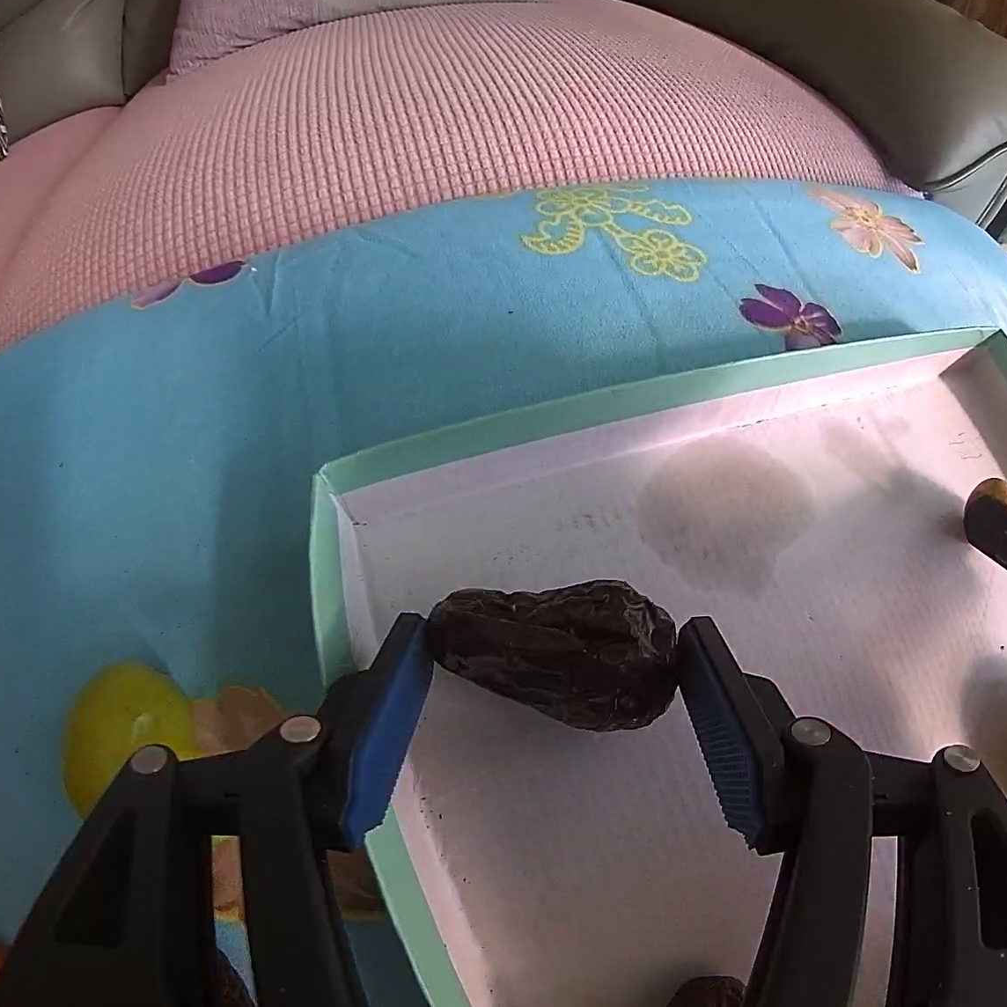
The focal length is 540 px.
<question>Imagine sliding the yellow fruit at pixel x=126, y=707 to where the dark wrinkled date at pixel x=585, y=655 is: how far left/right, up/down and forward/back does it go, by the camera's axes?
(A) left by 11.0 centimeters; up by 2.1 centimeters; forward by 0.7 centimeters
(B) right by 11.0 centimeters; up by 2.1 centimeters; forward by 0.7 centimeters
(C) left by 11.0 centimeters; down by 2.1 centimeters; forward by 0.7 centimeters
(D) right by 11.0 centimeters; down by 2.1 centimeters; forward by 0.7 centimeters</question>
<answer>(B) right by 11.0 centimeters; up by 2.1 centimeters; forward by 0.7 centimeters</answer>
<question>Is the dark wrinkled date narrow enough for a 1.2 centimeters grip?
(A) Yes
(B) No</question>
<answer>(B) No</answer>
